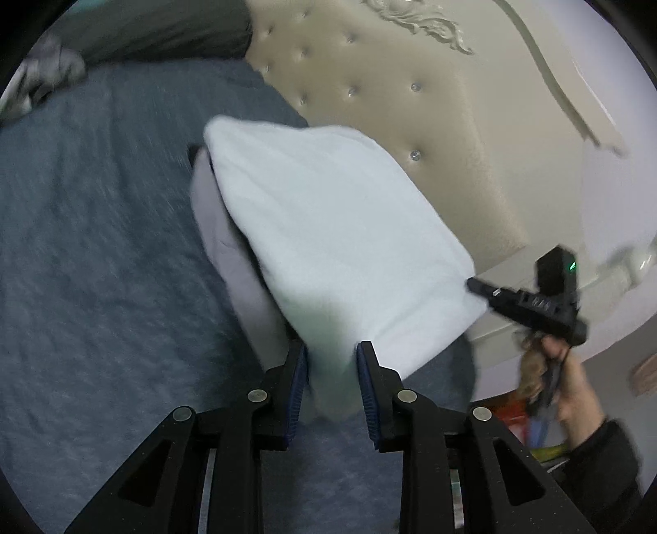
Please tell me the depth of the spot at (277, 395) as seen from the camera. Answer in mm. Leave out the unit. 71
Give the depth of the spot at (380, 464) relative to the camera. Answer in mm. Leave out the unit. 258
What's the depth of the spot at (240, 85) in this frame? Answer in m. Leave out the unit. 0.459
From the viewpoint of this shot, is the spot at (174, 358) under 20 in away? yep
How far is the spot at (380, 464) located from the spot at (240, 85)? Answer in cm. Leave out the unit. 79.6
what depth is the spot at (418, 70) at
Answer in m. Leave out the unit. 0.320
